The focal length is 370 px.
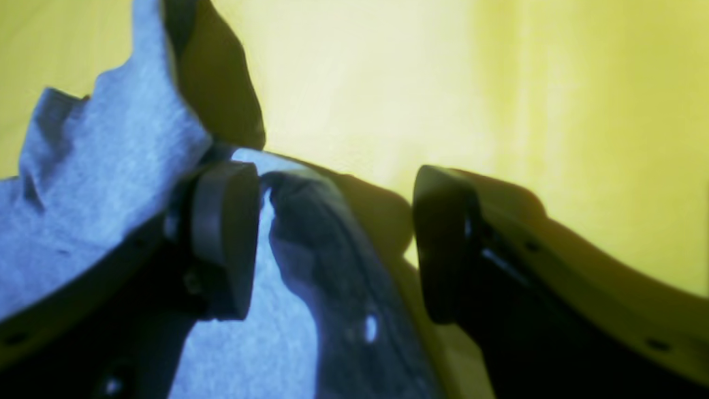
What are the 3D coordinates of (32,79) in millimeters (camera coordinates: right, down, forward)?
(-268, -100, 294)

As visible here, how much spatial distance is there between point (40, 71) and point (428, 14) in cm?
32.5

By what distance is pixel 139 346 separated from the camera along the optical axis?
0.067 m

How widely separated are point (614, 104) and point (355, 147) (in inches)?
3.08

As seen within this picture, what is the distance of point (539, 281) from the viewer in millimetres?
67

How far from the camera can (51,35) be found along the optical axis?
281 mm

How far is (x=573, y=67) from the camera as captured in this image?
108 mm

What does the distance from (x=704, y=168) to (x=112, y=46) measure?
0.296m

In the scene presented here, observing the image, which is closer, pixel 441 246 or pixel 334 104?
pixel 441 246

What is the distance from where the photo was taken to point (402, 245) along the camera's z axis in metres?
0.119

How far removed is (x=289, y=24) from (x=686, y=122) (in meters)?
0.138

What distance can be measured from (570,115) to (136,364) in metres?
0.121

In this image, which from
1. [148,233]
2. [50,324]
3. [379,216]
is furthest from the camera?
[379,216]

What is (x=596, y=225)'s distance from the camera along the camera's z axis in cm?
10.3

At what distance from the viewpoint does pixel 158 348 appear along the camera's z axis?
73 millimetres

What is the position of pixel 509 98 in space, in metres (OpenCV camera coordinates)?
(0.046, -0.030, 0.115)

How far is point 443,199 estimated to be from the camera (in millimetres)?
92

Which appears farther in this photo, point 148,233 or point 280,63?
point 280,63

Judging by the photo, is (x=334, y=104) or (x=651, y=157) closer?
(x=651, y=157)

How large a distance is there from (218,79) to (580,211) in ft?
0.521

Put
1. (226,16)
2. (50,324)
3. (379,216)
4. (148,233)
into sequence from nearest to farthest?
1. (50,324)
2. (148,233)
3. (379,216)
4. (226,16)

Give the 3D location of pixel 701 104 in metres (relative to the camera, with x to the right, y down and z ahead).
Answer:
(0.084, -0.023, 0.095)

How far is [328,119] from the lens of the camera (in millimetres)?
146
